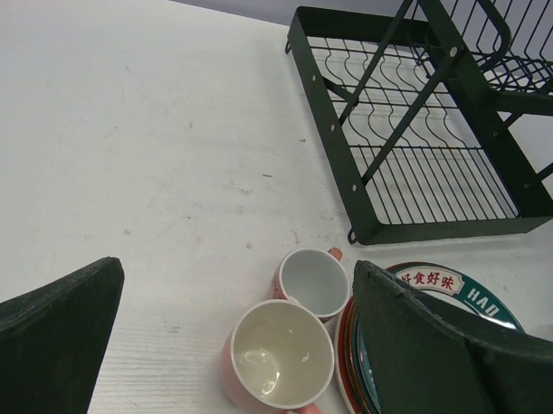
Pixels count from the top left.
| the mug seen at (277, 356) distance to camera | 38 centimeters |
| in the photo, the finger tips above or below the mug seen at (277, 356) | above |
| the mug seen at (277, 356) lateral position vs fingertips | 3 centimeters to the right |
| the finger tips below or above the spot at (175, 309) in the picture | above |
